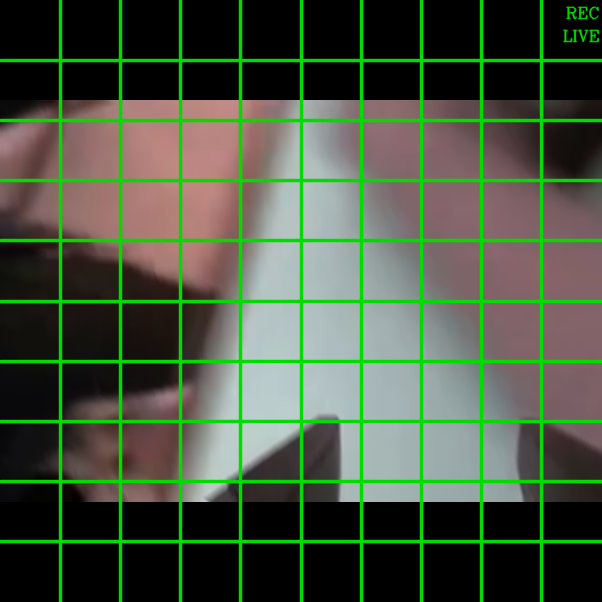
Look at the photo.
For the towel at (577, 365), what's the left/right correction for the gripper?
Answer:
7.1 centimeters right
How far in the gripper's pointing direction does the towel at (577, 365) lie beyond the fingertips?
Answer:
about 10.5 centimeters
